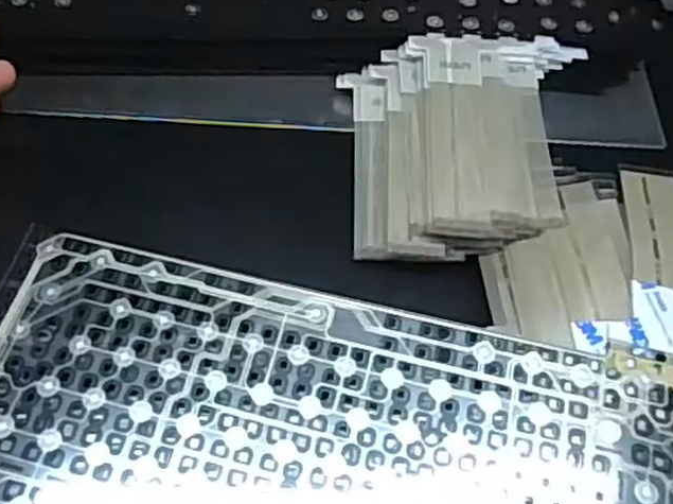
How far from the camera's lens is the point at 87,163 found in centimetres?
58.2

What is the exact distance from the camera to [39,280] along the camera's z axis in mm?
311

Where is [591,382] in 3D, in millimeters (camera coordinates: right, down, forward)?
(98, 50, 298)

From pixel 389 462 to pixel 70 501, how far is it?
0.116 metres

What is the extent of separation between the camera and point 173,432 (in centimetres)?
28.3

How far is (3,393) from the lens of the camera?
0.937ft

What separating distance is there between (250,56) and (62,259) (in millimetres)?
157

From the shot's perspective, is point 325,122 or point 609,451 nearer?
point 609,451

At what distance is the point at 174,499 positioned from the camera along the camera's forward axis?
27.1 centimetres

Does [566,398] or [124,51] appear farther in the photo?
[124,51]

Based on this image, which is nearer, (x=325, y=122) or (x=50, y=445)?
(x=50, y=445)

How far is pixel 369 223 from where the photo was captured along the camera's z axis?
0.364 m

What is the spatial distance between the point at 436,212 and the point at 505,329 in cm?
6.3

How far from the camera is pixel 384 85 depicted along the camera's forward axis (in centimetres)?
39.9

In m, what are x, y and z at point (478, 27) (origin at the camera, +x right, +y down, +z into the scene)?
(0.075, -0.120, 0.399)

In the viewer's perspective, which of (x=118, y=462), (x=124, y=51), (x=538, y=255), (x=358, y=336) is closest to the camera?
(x=118, y=462)

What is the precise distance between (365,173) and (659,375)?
162 millimetres

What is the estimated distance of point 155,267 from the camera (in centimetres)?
31.6

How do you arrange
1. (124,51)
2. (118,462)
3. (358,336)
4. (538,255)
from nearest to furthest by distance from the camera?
(118,462) → (358,336) → (538,255) → (124,51)

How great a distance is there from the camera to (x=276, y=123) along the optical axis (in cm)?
40.7

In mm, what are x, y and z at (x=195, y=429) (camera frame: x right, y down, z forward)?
(-54, 66, 284)

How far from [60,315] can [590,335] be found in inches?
8.45

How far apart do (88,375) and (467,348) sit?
5.91 inches
